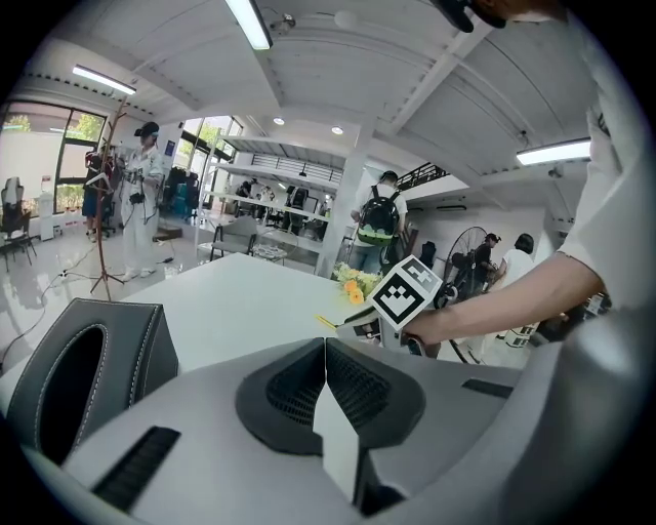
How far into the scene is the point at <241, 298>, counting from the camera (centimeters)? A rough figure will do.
~33 cm
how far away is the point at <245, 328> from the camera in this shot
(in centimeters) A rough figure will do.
~26 cm
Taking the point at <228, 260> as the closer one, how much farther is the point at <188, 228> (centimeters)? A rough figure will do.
~219 cm
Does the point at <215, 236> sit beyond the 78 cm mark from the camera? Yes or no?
yes
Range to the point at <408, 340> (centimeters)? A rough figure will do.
~21 cm
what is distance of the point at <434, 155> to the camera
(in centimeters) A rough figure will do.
~201 cm
